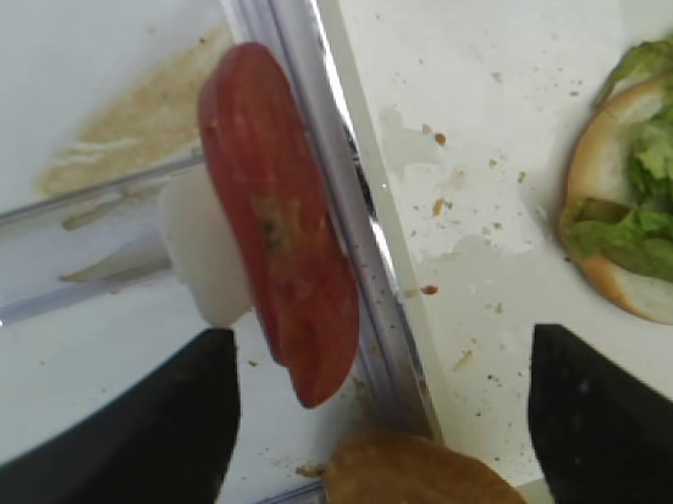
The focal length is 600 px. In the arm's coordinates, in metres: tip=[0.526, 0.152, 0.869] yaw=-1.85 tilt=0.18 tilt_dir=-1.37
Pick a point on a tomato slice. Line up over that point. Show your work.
Tomato slice: at (276, 212)
Going straight down, the gripper lands at: (355, 282)
Offset right in the picture ~ -0.020 m
Offset up in the picture ~ 0.026 m
Picture right, in the arm's axes = (cos(yaw), sin(yaw)) = (cos(-1.85), sin(-1.85)) = (-0.276, -0.961)
Picture up, in the arm's axes = (-sin(yaw), cos(yaw)) = (0.961, -0.276)
Move = offset right * picture right + offset up * picture up = -0.020 * (-0.276, -0.961) + 0.026 * (0.961, -0.276) = (0.031, 0.012) m
Target = tip + move = (0.526, 0.152) + (0.031, 0.012) = (0.557, 0.164) m
Distance to move = sqrt(0.031**2 + 0.012**2) = 0.033 m
Lined up before the move (within 0.02 m)? 0.033 >= 0.02, so no
